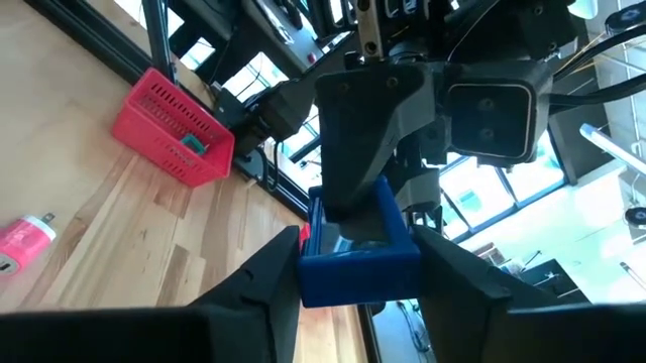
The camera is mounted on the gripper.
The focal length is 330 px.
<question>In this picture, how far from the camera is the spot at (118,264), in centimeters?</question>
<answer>31.6 cm</answer>
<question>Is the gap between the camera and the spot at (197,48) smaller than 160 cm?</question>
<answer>yes</answer>
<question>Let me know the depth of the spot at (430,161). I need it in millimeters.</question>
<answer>203 mm</answer>
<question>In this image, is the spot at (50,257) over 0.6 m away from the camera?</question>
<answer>no</answer>
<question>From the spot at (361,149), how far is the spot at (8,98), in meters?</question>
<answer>0.381 m</answer>
